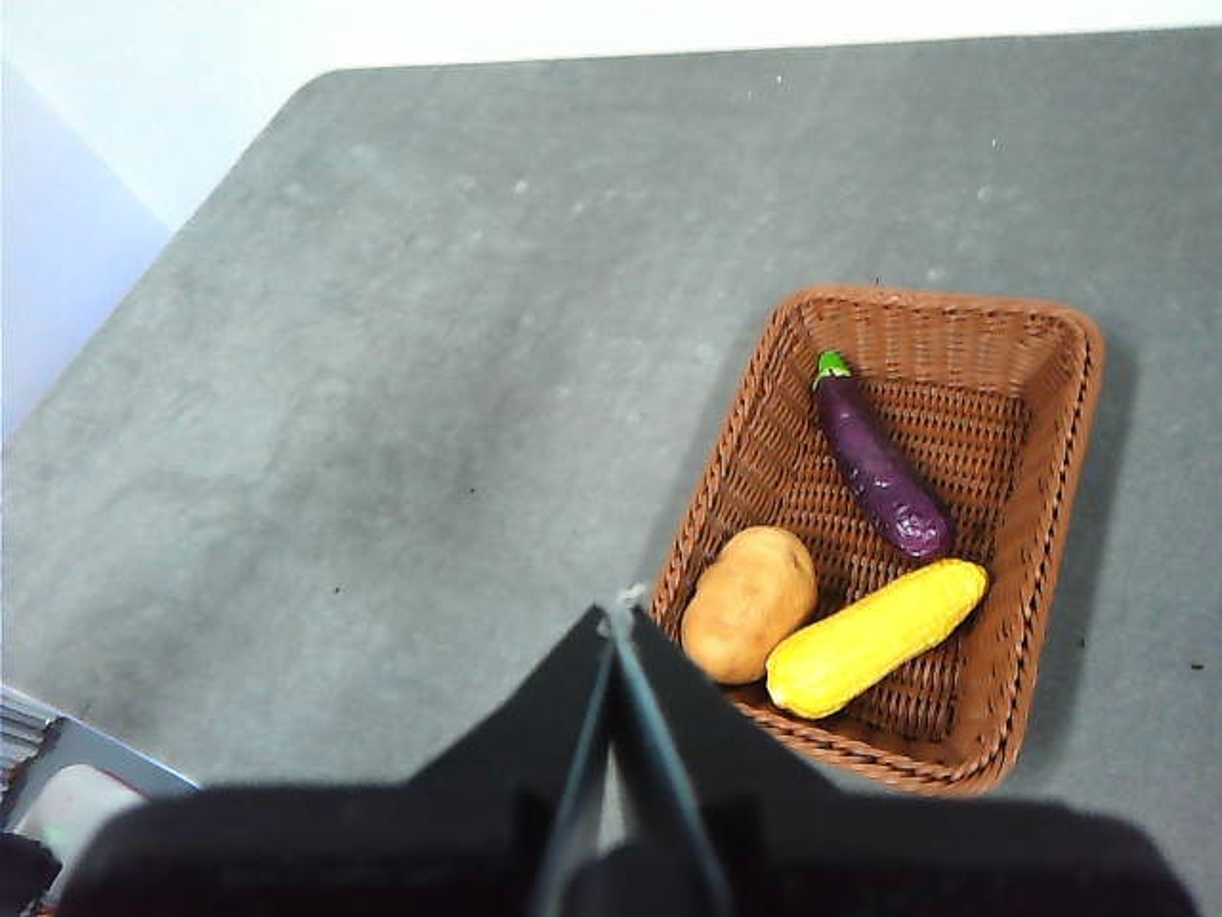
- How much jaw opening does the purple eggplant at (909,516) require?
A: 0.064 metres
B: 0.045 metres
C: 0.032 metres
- C
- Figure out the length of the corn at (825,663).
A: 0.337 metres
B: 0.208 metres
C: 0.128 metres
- C
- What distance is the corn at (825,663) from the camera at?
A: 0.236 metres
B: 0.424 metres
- B
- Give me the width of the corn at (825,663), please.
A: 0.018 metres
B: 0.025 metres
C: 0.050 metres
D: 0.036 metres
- D
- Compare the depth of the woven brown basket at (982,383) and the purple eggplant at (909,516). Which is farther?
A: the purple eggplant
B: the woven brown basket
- B
